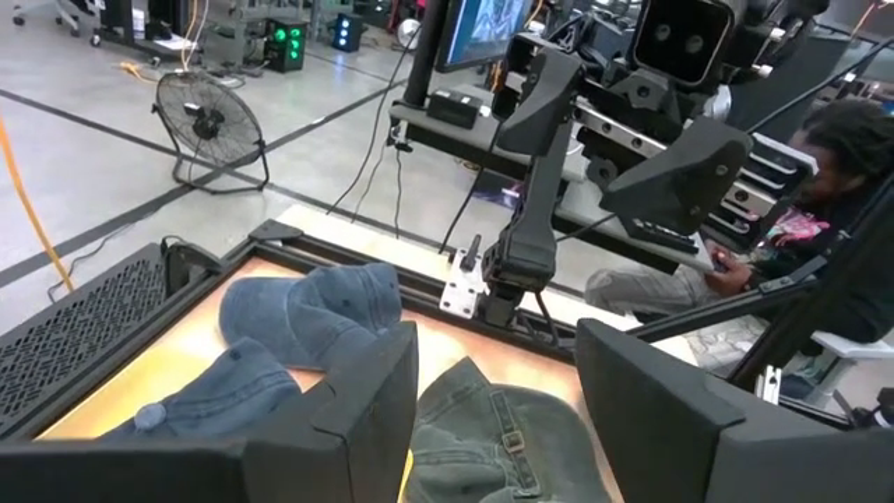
Q: Judging by the camera image, is 'the gripper is not to the right of the top button at pixel (150, 417)' true or false?
A: false
Q: If this scene were split into depth-ordered layers for compositing, would the layer for the hat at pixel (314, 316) sit below the layer for the top button at pixel (150, 417)?
A: yes
Q: If the top button at pixel (150, 417) and the hat swapped places, would the top button at pixel (150, 417) look smaller to the camera afterward?
A: yes
Q: Swiping on a touchscreen showing this image from the hat straight over to the top button at pixel (150, 417), would the swipe go right or left?
A: left
Q: If horizontal pixel positions are counted from the image's left edge, is the hat's value smaller or larger than the gripper's?
A: smaller
Q: A scan reads the image's pixels row by row starting from the top. Which does it reach first, the top button at pixel (150, 417) or the hat?
A: the hat
